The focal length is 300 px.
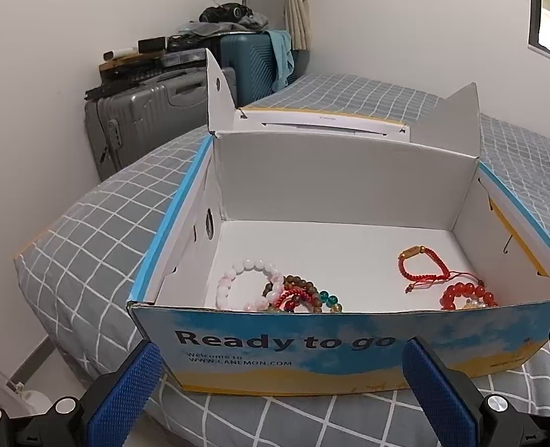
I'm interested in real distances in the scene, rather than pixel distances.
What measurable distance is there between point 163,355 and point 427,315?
16.1 cm

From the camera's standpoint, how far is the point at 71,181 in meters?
0.761

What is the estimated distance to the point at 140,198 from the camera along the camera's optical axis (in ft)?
1.391

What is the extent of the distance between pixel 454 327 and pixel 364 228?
0.791 ft

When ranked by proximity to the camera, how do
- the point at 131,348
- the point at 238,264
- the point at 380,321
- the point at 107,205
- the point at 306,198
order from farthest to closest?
the point at 107,205 → the point at 306,198 → the point at 238,264 → the point at 131,348 → the point at 380,321

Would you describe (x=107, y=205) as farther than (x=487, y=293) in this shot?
Yes

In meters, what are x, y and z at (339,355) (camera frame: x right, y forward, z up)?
(0.039, 0.164, -0.078)

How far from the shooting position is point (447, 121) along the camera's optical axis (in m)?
0.404

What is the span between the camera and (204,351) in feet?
0.536

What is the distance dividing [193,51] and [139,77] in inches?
8.20

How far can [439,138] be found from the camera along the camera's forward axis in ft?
1.416

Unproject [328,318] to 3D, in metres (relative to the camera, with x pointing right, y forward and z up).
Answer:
(0.026, 0.138, -0.045)

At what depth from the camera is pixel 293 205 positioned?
0.372 metres

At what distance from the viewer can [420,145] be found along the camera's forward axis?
0.321m

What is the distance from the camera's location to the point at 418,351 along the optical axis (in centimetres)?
9.3

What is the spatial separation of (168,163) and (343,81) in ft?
3.060

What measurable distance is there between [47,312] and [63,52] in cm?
73.9

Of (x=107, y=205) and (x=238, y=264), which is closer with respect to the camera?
(x=238, y=264)

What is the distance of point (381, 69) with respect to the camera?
1153 mm

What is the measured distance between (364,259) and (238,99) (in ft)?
2.835

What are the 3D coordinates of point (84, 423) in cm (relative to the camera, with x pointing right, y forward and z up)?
(-5.2, 5.5, -5.1)

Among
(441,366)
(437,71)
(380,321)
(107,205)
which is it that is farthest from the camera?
(437,71)

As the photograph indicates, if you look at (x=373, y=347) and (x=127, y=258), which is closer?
(x=373, y=347)
